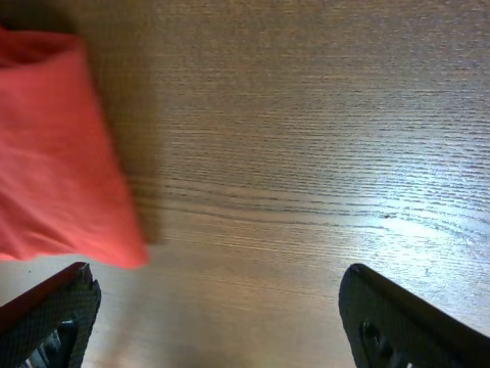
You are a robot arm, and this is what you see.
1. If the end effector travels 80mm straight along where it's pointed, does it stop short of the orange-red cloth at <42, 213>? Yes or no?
Yes.
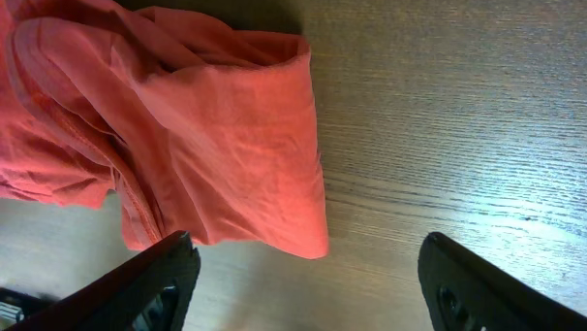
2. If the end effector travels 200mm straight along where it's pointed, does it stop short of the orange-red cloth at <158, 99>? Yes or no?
No.
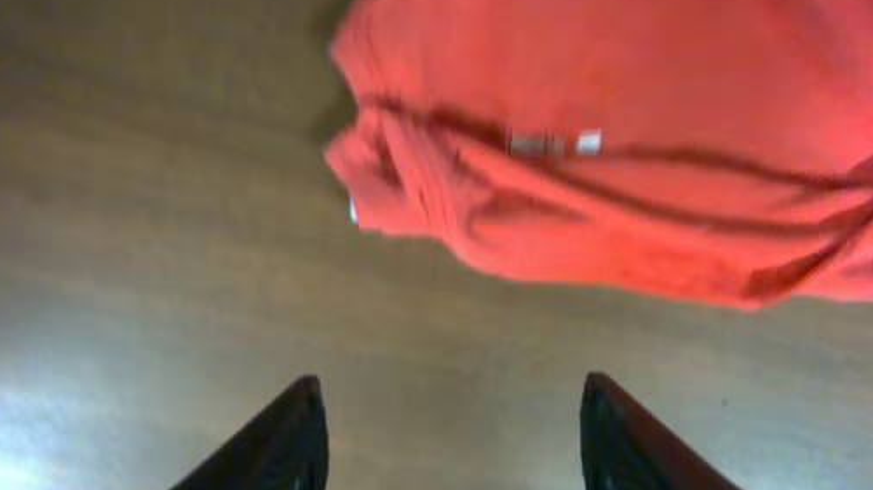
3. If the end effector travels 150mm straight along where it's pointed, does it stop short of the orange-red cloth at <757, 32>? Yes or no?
Yes.
